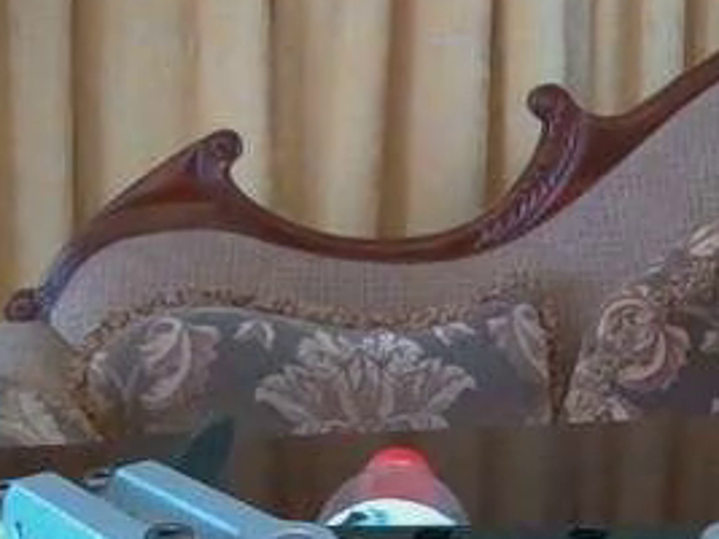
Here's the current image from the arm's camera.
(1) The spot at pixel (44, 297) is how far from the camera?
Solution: About 68.0 inches.
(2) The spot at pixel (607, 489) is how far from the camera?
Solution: About 20.9 inches.
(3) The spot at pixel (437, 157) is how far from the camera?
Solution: About 91.1 inches.
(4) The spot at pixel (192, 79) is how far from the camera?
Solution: About 88.7 inches.
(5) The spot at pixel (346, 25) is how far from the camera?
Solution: About 88.6 inches.
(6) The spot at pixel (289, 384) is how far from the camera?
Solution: About 60.0 inches.
